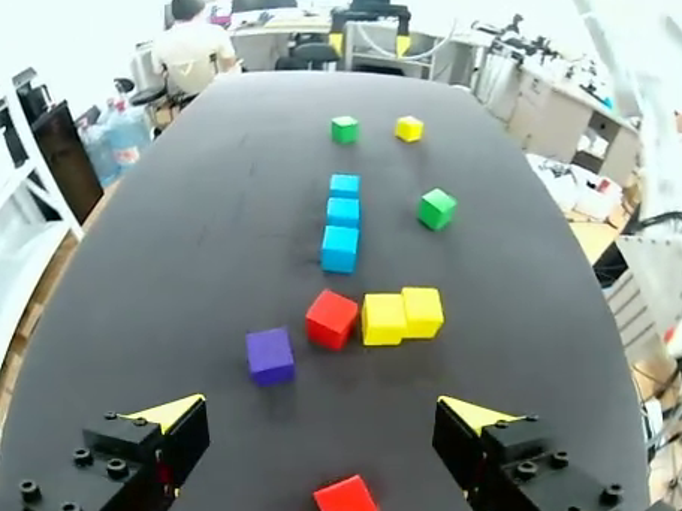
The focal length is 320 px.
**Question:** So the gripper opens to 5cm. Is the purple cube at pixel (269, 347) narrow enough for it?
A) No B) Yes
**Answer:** B

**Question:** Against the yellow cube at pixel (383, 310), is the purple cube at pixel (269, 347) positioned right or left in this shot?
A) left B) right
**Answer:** A

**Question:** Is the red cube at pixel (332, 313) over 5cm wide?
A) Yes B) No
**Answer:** B

